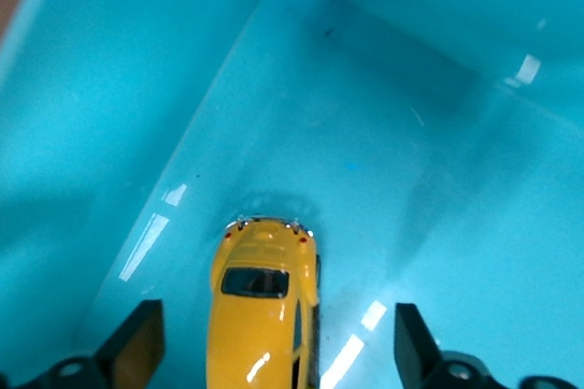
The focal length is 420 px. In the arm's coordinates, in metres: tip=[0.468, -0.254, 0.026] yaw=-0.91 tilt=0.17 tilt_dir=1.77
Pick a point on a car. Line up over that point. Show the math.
Car: pixel (262, 333)
Spot straight below the gripper: (282, 314)
Error right in the picture: about -0.004 m
Error up in the picture: about -0.002 m
Picture right, in the arm's axes = (cos(yaw), sin(yaw)) = (cos(-0.91), sin(-0.91)) = (0.614, -0.790)
Picture up, in the arm's axes = (-sin(yaw), cos(yaw)) = (0.790, 0.614)
Move = error right * picture right + error up * picture up = -0.004 * (0.614, -0.790) + (-0.002) * (0.790, 0.614) = (-0.004, 0.002) m
New position = tip + move = (0.468, -0.254) + (-0.004, 0.002) = (0.464, -0.252) m
Length of the move = sqrt((-0.004)^2 + 0.002^2) = 0.004 m
Lined up already (within 0.02 m)? 0.004 < 0.02, so yes
